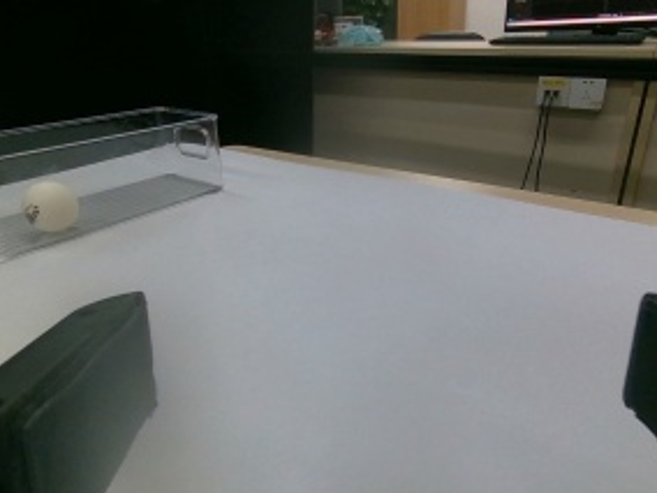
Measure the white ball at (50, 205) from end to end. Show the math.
True size ≈ 3.7 cm
Opposite edges: (50, 181), (50, 230)
Size in pixels = 230 - 181 = 49 px
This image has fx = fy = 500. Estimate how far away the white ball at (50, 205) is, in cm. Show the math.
Distance from the camera = focal length · true size / size in pixels = 500 · 3.7 / 49 = 37.8 cm
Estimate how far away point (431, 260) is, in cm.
34.8
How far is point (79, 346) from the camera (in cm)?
6.9
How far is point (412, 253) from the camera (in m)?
0.359
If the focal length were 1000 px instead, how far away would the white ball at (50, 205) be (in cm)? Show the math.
Distance from the camera = focal length · true size / size in pixels = 1000 · 3.7 / 49 = 75.5 cm
